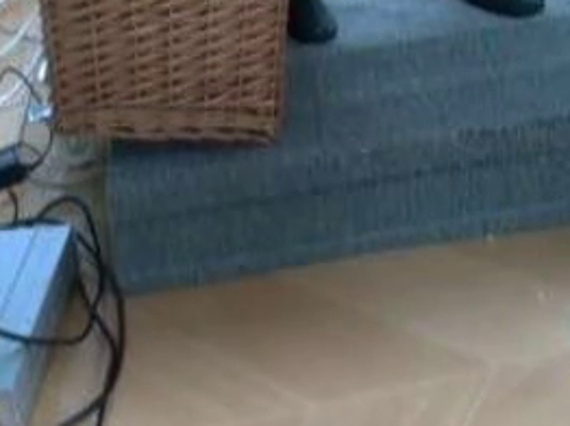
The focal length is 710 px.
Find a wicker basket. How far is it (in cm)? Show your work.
Pixel: (164, 33)
Edge pixels: (46, 42), (283, 42)
Size in the image = 283 - 46 = 237 px
Actual size ≈ 28.9 cm
Distance = focal length × actual size / size in the image = 710 × 28.9 / 237 = 86.6 cm
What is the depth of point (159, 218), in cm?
89.1
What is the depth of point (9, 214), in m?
1.115
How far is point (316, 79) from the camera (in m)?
1.020
